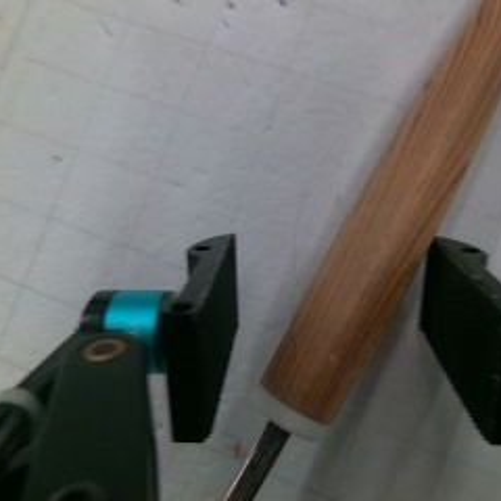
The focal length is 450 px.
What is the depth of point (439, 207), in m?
0.094
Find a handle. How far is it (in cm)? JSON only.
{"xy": [345, 314], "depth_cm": 8.7}
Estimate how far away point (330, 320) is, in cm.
8.7
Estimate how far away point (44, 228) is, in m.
0.119
